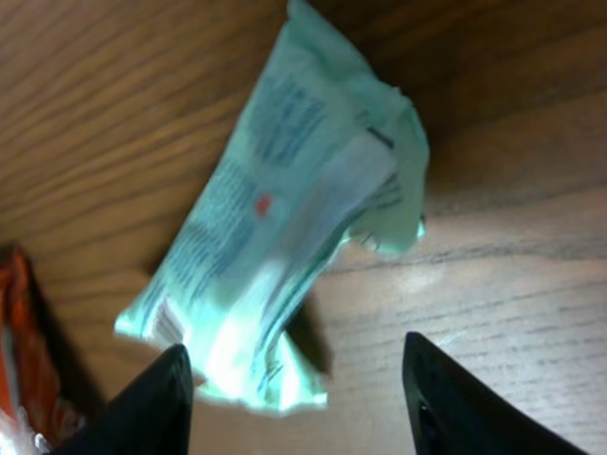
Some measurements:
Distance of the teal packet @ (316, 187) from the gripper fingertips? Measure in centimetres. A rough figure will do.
5 cm away.
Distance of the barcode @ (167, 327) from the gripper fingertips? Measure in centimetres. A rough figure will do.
5 cm away.
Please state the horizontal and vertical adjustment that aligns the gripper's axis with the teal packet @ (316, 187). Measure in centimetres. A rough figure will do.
It's 1 cm right and 4 cm up.
